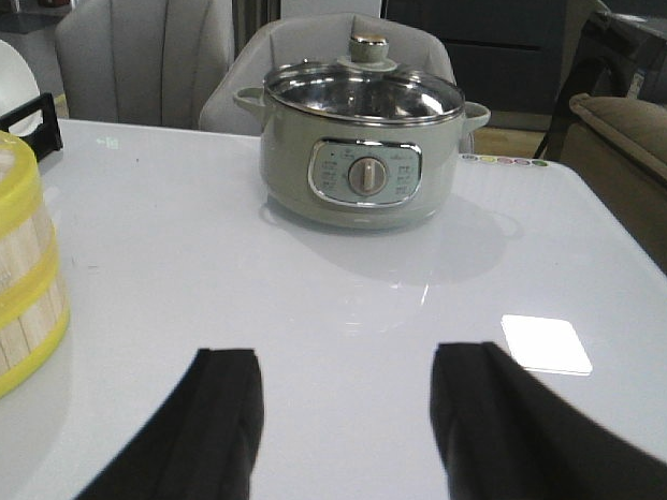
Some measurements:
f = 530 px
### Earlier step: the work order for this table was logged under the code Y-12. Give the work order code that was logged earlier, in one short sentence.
The work order code logged earlier was Y-12.

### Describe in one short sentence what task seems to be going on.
The gripper seems to be facing an electric cooking pot on a white table, perhaps to handle it, but the exact task isn't clear.

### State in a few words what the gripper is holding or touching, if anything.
nothing, the gripper is empty

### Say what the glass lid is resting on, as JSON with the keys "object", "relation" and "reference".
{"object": "glass lid", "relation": "on", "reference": "grey electric pot"}

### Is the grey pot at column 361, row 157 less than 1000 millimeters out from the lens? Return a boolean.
true

